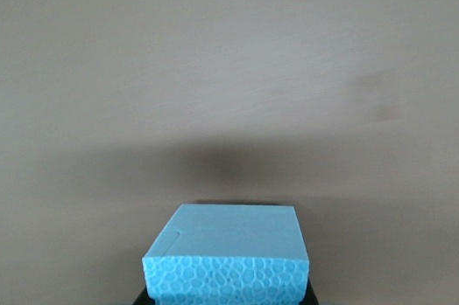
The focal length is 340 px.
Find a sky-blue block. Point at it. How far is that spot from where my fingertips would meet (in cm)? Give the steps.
Where the fingertips would meet: at (231, 283), depth: about 16.4 cm
Sky-blue block: at (226, 266), depth: about 12.9 cm
Forward = object depth - fingertip depth = 12.9 - 16.4 = -3.5 cm
Right of the fingertips: about 0.0 cm
Down from the fingertips: about -2.0 cm
Total distance = sqrt(forward^2 + right^2 + down^2) = sqrt((-3.5)^2 + 0.0^2 + (-2.0)^2) = 4.0 cm
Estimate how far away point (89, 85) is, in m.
0.188
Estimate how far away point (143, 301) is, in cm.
12.6
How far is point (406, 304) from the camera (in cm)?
20.7
